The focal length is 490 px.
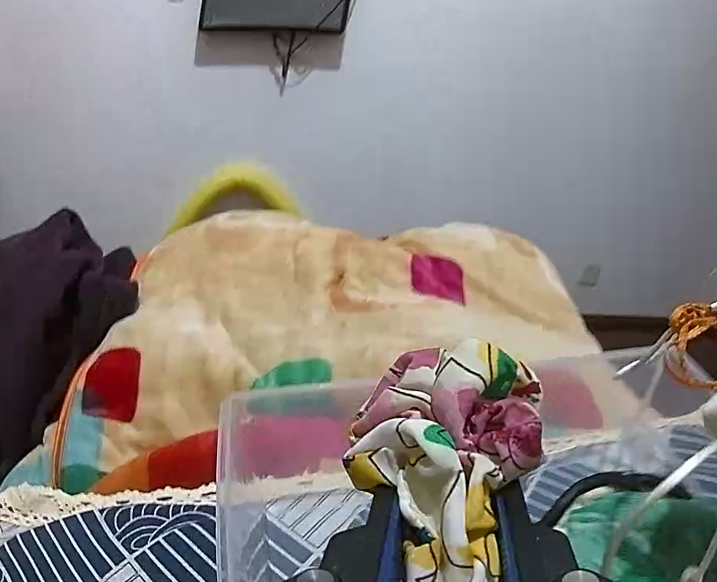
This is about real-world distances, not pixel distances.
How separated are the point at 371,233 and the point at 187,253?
90.9 cm

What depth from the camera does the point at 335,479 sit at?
0.820 feet

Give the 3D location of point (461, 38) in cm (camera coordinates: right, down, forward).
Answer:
(26.9, -77.5, 129.6)

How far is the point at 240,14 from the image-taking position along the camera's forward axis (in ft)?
3.680

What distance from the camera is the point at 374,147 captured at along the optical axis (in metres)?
1.423

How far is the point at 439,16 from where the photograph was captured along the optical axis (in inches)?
49.67

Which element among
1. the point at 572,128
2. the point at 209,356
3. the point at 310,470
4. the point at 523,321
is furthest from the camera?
the point at 572,128

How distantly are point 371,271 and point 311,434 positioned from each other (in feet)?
1.518

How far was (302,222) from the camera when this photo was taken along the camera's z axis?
775 mm

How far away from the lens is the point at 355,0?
1211 millimetres

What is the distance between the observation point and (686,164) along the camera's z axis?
156.1cm

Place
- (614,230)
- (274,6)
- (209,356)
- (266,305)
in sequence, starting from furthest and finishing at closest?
(614,230) > (274,6) > (266,305) > (209,356)

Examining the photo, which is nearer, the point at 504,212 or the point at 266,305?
the point at 266,305

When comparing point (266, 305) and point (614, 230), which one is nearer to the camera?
point (266, 305)

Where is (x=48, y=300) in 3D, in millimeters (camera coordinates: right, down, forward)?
(-379, -6, 499)

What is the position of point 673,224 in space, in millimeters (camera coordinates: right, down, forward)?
(1266, -325, 1677)

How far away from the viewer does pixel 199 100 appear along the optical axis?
127.7 cm

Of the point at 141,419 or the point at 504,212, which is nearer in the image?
the point at 141,419

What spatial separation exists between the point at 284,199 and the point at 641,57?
4.279 ft

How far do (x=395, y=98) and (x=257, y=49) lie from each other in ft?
1.416

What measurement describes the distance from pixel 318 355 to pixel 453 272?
10.31 inches

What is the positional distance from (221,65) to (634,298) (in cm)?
180.0

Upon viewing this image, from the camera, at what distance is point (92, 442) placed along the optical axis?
1.477ft
